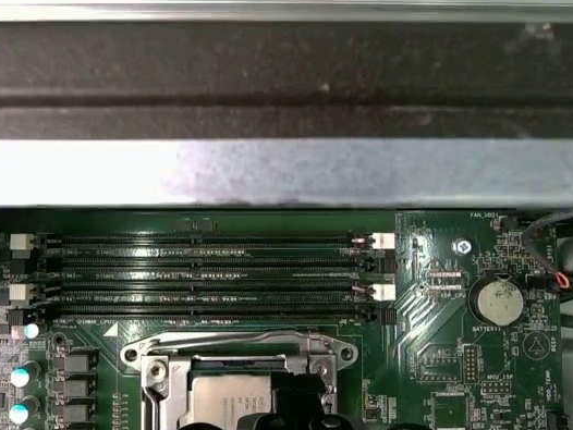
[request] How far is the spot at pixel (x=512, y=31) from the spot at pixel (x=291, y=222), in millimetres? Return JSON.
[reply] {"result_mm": 151}
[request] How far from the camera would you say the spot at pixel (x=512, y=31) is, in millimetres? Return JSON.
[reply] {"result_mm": 44}
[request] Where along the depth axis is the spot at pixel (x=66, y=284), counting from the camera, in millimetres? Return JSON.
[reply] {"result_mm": 182}
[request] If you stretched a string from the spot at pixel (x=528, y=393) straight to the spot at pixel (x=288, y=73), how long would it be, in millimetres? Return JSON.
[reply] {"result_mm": 209}
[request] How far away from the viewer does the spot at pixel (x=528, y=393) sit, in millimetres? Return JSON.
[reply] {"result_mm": 195}
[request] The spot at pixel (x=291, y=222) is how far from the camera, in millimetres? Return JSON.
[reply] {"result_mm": 191}
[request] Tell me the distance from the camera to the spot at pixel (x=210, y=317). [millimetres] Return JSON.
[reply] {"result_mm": 186}
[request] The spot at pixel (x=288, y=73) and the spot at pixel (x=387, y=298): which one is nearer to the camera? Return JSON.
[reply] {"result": "spot at pixel (x=288, y=73)"}
